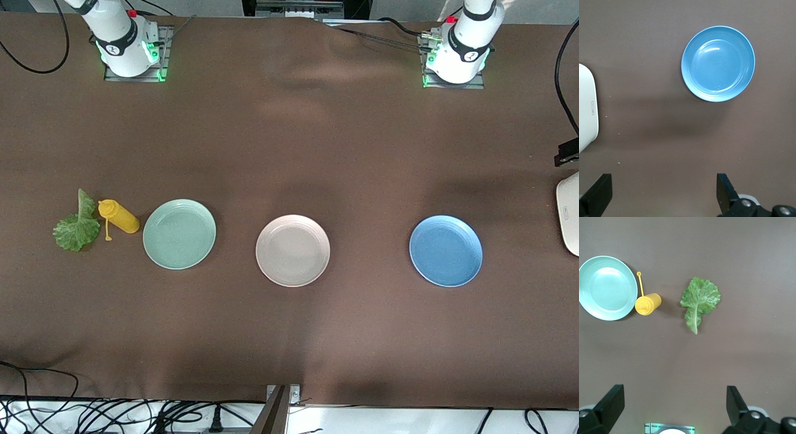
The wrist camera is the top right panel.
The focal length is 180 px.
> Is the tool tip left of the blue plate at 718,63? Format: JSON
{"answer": true}
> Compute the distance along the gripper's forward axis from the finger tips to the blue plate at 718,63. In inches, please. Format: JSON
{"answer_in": 13.4}
